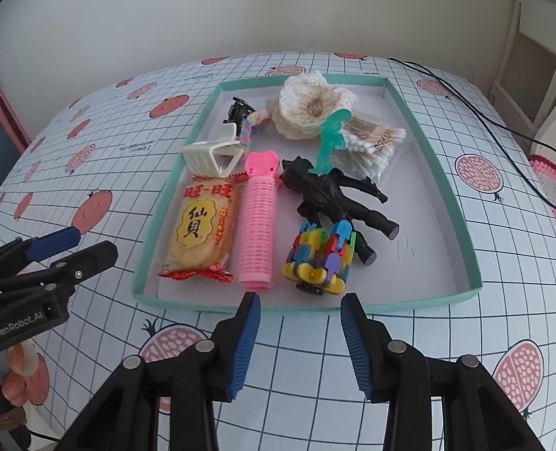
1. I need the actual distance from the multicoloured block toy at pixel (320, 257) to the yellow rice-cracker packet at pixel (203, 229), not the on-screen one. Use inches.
3.2
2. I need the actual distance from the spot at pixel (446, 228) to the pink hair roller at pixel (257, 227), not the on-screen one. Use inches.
6.0
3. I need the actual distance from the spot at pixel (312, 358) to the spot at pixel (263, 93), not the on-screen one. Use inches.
12.6
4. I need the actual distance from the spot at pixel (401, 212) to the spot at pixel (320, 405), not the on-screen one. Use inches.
6.2
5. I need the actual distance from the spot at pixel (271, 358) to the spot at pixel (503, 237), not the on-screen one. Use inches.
8.8
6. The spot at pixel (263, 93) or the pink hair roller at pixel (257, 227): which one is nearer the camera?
pink hair roller at pixel (257, 227)
